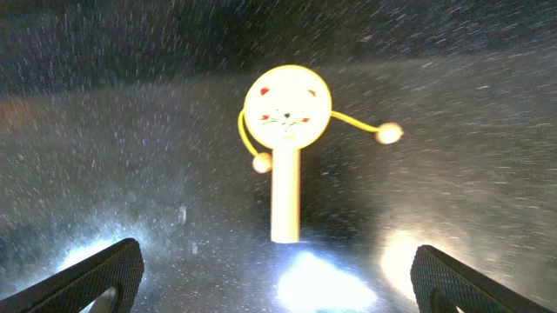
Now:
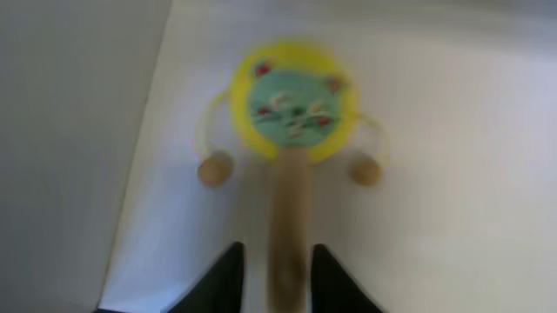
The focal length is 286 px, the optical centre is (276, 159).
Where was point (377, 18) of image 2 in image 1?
out of view
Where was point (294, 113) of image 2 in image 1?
moved
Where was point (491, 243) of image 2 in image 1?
out of view
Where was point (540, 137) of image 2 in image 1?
out of view
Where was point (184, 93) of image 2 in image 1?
out of view
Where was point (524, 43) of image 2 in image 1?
out of view
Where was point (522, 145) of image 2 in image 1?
out of view
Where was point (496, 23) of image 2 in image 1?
out of view
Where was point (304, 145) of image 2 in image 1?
moved
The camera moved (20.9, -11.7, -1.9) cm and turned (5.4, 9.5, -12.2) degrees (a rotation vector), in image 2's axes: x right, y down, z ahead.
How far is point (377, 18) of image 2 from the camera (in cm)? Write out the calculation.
Same point in image 1: out of view, so can't triangulate
Estimated depth ≈ 13.7 cm
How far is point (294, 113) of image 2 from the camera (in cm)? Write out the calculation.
Same point in image 1: it moved, so can't triangulate
Estimated depth ≈ 11.5 cm
